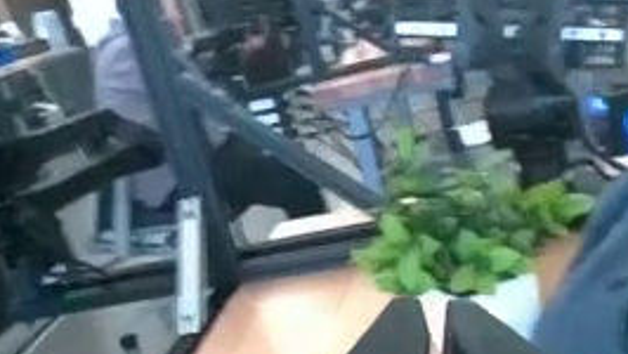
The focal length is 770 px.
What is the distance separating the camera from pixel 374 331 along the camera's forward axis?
9.5 cm

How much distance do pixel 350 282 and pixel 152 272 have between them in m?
0.243

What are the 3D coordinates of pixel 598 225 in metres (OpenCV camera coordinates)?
(0.118, 0.020, 0.311)

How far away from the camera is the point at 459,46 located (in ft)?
1.992

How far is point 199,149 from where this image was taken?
79.7cm

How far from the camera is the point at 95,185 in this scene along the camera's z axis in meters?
0.920

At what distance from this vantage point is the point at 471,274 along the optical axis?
19.18 inches

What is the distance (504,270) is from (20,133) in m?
0.638

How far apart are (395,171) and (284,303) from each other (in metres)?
0.274

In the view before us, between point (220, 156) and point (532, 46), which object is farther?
point (220, 156)

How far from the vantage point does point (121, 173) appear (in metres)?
0.925

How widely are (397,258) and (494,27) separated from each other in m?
0.199

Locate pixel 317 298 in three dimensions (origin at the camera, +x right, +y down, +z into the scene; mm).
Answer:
(5, 122, 763)

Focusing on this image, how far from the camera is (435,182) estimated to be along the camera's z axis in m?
0.525

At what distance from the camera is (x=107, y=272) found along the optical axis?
0.902m

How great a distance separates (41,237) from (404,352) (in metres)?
0.868

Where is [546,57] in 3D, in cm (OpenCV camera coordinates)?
(18.3, -9.3, 60.2)

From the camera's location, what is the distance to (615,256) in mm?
276

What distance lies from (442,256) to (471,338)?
1.414 feet
